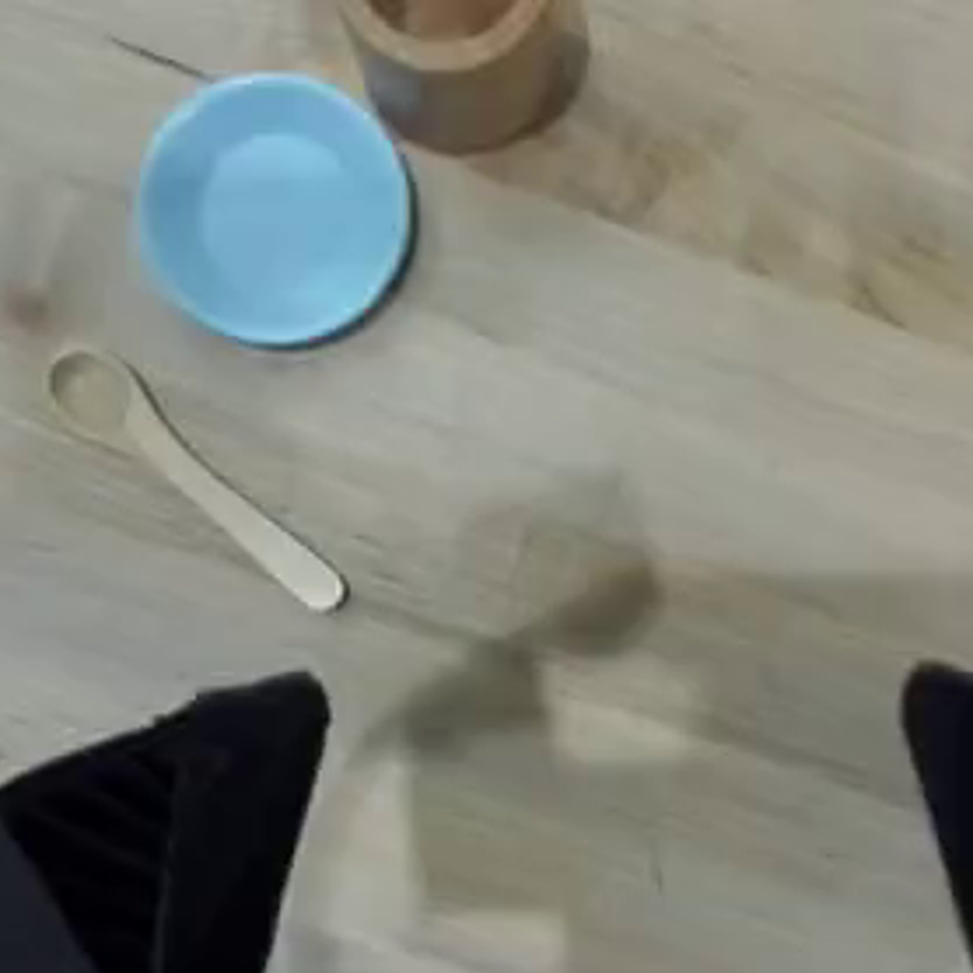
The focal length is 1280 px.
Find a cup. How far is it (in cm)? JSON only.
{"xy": [467, 61], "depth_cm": 32.8}
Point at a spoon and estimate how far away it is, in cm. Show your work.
Pixel: (194, 481)
Edges: (59, 353), (316, 610)
Size in the image = sqrt((316 - 59)**2 + (610 - 353)**2) = 363 px
Physical size ~ 10.9 cm
Distance from the camera = focal length * physical size / size in the image = 1280 * 10.9 / 363 = 38.4 cm
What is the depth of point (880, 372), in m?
0.391
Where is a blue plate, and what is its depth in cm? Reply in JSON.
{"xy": [278, 204], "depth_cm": 38.1}
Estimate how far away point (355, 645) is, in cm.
38.4
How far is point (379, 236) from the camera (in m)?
0.378
